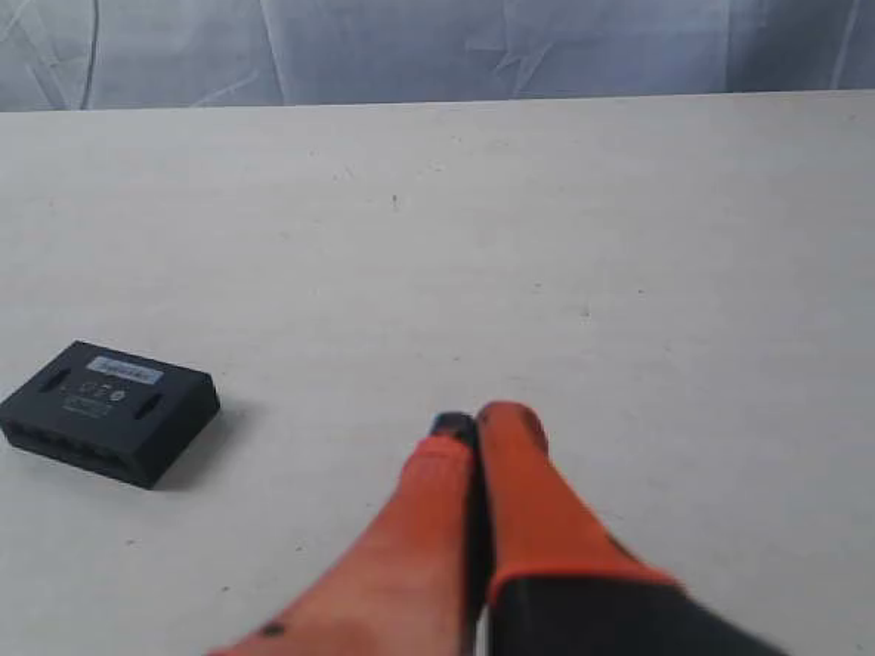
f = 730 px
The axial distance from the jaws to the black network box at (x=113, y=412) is 18.8cm.
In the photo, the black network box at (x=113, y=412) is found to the left of the gripper.
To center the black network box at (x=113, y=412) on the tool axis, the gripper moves 16.0cm left and 10.1cm down.
